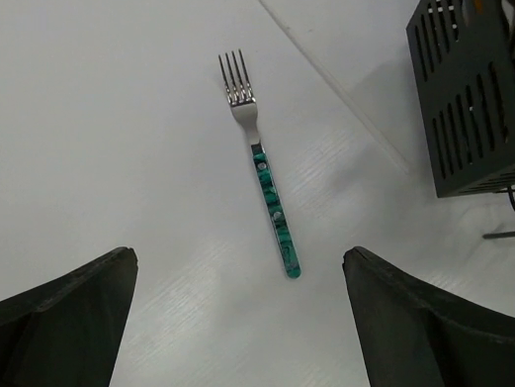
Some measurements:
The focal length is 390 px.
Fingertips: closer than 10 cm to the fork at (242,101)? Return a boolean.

False

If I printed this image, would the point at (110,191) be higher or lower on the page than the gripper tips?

Higher

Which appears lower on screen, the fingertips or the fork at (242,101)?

The fingertips

